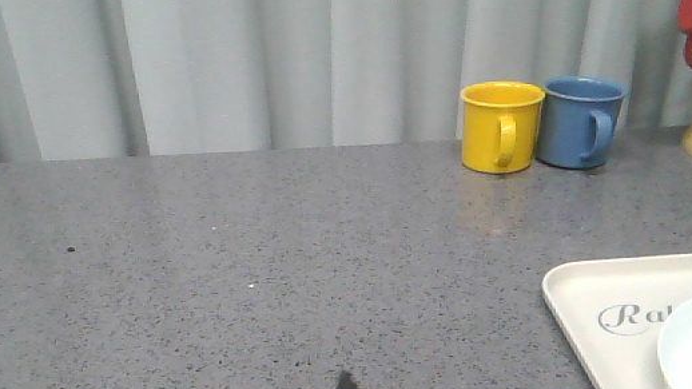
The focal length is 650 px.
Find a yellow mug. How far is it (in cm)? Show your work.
Pixel: (500, 110)
Edge pixels: (464, 127), (537, 127)
Apparent span = 537 - 464 = 73 px
True span ~ 6.6 cm
Distance from the camera = focal length * true span / apparent span = 650 * 6.6 / 73 = 58.8 cm
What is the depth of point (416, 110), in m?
0.71
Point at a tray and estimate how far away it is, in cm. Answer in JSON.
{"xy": [609, 305], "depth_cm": 42.4}
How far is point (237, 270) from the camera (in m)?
0.49
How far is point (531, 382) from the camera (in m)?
0.37
